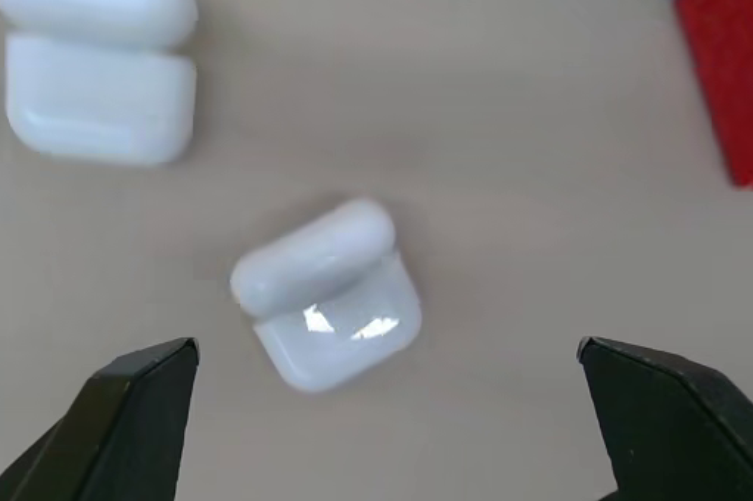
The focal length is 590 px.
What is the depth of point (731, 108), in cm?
19.9
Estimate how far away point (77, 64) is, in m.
0.14
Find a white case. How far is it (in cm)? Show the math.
Pixel: (329, 292)
Opposite edges: (259, 337), (402, 264)
Size in pixels = √((402 − 259)² + (337 − 264)²) = 161 px
Physical size ≈ 4.8 cm
Distance = focal length × physical size ÷ size in pixels = 590 × 4.8 ÷ 161 = 17.6 cm
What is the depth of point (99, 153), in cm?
15.3
